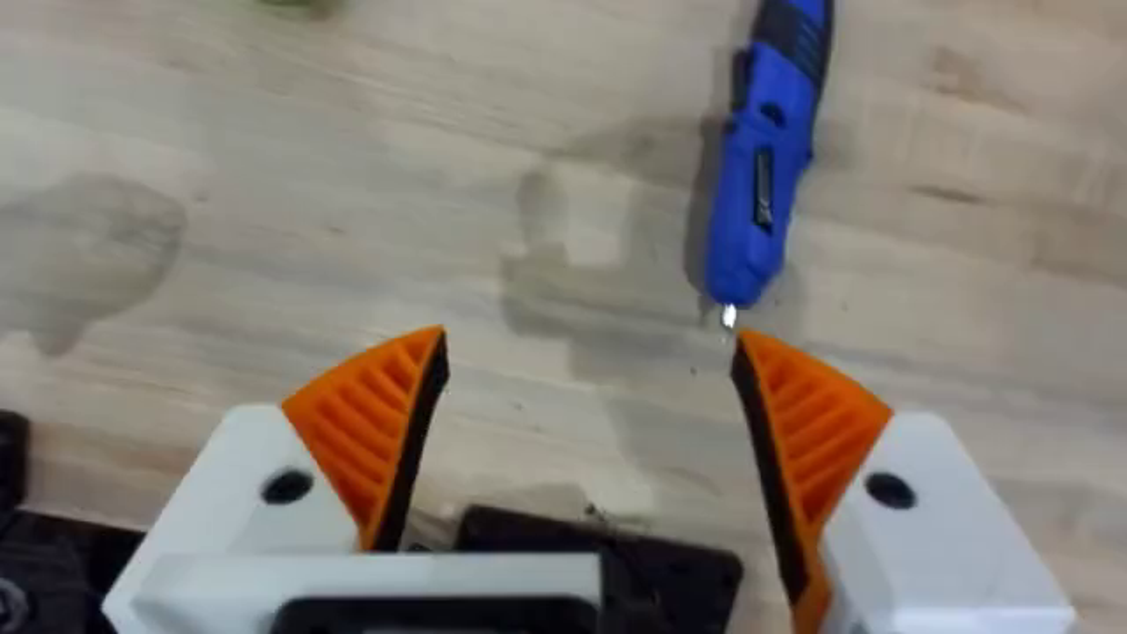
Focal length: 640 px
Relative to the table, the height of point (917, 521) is 13.2 inches.
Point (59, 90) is 0.0 inches above the table.
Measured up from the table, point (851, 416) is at 12.2 inches.
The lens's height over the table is 16.3 inches.
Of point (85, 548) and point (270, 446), point (270, 446) is higher.
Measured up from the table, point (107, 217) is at 0.0 inches.
